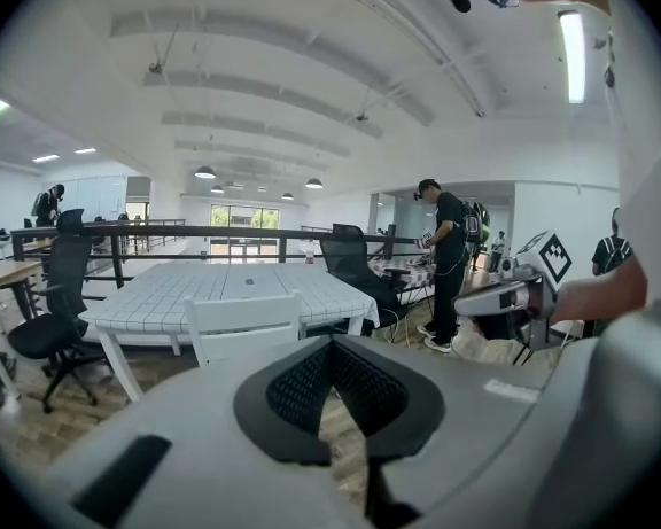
**Based on this photo, what's the distance between the chair located at (242, 325) and the spot at pixel (293, 298) (cm)? Roughly is fine. Don't use digits.**
Nineteen centimetres.

**The chair located at (242, 325) is it farther from camera than the person located at (444, 261)? Reply YES or NO.**
NO.

**Looking at this photo, what's the depth of the spot at pixel (414, 312) (cm)? Roughly is fine. Don't use digits.**
Two hundred thirty-six centimetres.

**camera distance: the spot at pixel (417, 298) less than the spot at pixel (427, 165)? Reply YES or NO.**
YES.

**How far does the spot at pixel (236, 205) lie from the point of view of this shot (cm)? Roughly is fine. Don't use digits.**
Five hundred thirty centimetres.

